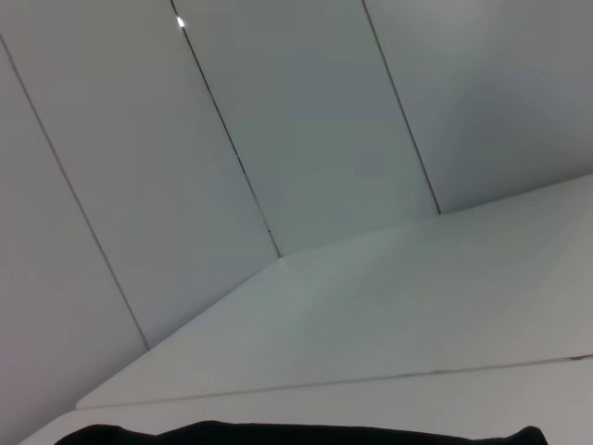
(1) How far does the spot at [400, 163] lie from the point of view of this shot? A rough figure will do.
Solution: 1029 millimetres
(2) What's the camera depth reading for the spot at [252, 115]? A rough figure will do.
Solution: 1165 millimetres
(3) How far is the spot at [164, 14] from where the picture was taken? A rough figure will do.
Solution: 1172 millimetres
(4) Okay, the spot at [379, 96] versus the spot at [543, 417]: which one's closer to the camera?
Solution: the spot at [543, 417]
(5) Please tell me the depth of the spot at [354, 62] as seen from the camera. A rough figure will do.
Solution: 1007 millimetres
